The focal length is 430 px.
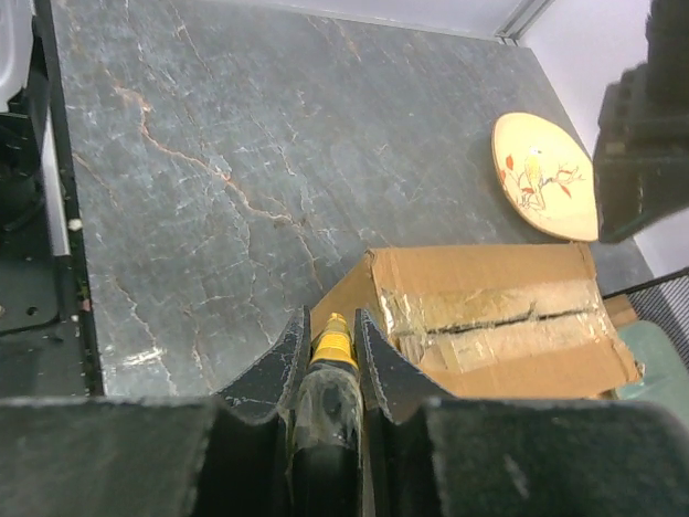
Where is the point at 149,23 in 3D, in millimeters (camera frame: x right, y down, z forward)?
(-197, -238, 432)

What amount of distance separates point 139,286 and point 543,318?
30.0cm

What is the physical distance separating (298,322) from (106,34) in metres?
0.419

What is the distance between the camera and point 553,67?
734 millimetres

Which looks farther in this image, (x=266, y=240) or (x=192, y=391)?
(x=266, y=240)

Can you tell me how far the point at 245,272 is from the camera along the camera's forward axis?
0.371 metres

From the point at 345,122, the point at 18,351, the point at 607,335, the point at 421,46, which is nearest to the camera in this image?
the point at 18,351

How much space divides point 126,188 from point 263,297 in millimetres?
146

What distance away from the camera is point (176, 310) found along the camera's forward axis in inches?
13.16

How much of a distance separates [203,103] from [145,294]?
0.664 ft

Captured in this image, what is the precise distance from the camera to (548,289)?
12.46 inches

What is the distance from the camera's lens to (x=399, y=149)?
0.509 metres

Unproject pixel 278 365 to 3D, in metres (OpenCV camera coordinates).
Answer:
(-0.015, 0.024, 0.096)

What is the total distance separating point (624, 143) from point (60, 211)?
0.388m

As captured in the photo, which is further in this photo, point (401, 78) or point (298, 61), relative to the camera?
point (401, 78)

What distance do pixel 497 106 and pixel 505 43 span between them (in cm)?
16.3

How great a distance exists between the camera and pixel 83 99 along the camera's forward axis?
371 mm

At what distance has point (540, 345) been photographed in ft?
0.947

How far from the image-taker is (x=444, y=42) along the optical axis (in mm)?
640

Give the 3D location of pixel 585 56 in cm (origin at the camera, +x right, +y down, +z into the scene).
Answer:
(38.8, -32.4, 69.0)

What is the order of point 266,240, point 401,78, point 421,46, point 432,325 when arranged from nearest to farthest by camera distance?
1. point 432,325
2. point 266,240
3. point 401,78
4. point 421,46

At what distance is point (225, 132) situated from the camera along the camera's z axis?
0.419 meters
